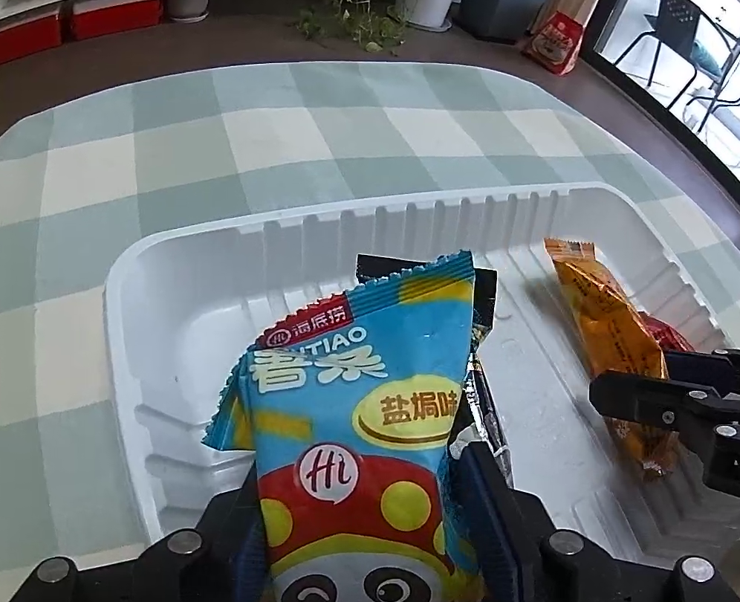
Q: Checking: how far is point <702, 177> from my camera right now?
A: 179.2 cm
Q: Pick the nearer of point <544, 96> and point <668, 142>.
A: point <544, 96>
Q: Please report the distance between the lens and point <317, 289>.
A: 19.9 cm
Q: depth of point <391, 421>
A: 9.6 cm
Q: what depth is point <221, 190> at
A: 21.9 cm
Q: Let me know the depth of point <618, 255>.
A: 24.4 cm
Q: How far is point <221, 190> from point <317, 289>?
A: 7.5 cm
